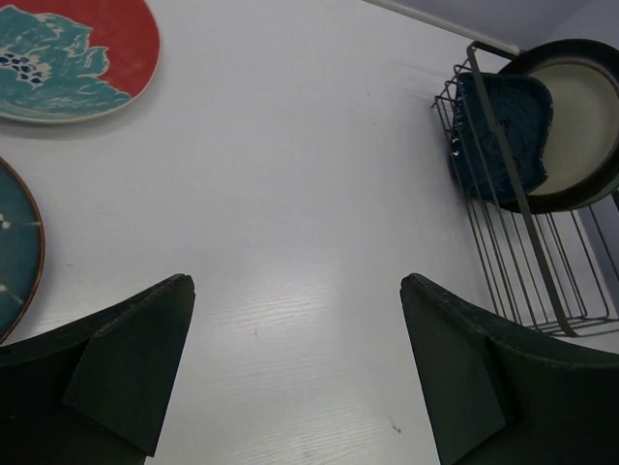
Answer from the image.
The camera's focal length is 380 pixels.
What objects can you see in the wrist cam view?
A red plate with a teal flower, part of a dark teal dish, a wire rack holding a dark blue item and a dark-rimmed pale round dish, and two black gripper fingers on a white surface.
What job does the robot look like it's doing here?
It looks like it's moving dishes to or from a wire rack.
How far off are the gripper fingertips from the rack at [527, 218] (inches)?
15.4 in
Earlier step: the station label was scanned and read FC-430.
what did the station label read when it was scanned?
FC-430
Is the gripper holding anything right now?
No, it's empty.
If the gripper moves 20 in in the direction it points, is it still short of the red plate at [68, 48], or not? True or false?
false
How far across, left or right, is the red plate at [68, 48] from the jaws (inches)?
8.8 in to the left
